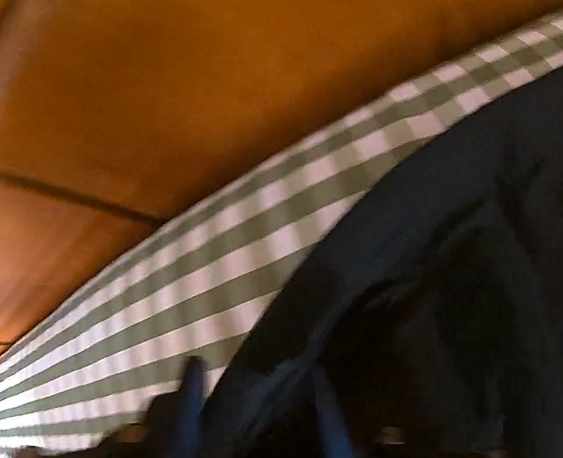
[request] In this picture, how far from the camera is the spot at pixel (313,98)? (Unit: meters) Leave out the unit.
[reply] 0.205
[request] Tell me the distance between the spot at pixel (313,98) and the spot at pixel (445,24). (Unit: meters) Leave out the unit.
[reply] 0.094
[request] Say the depth of the spot at pixel (445,24). (Unit: meters) Leave out the unit.
[reply] 0.168
[request] Distance of the spot at pixel (99,308) from the lens? (Unit: meters) Leave out the unit.
[reply] 0.255
[request] Checking: how far is the spot at pixel (178,260) from my camera right now? (Unit: meters) Leave out the unit.
[reply] 0.216
[request] Depth of the spot at pixel (62,101) from the viewer? (Unit: meters) Leave out the unit.
[reply] 0.152
[request] Give me the range from the camera to the spot at pixel (26,62). (Unit: meters) Leave out the unit.
[reply] 0.123
[request] In this photo, does the spot at pixel (68,179) lie less than 0.08 m from the point the shot was taken from? Yes or no?
[reply] no
